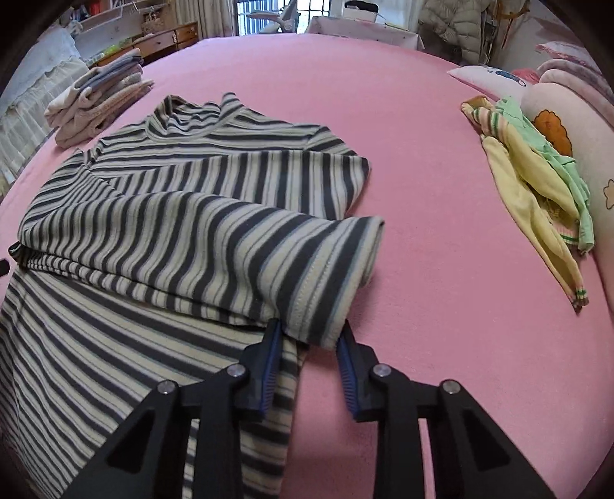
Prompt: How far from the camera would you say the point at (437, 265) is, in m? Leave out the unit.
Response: 0.168

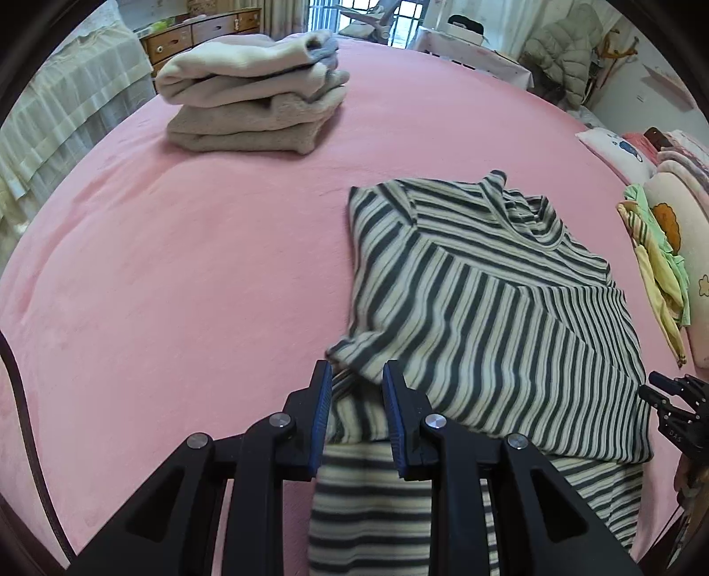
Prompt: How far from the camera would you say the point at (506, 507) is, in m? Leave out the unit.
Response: 0.047

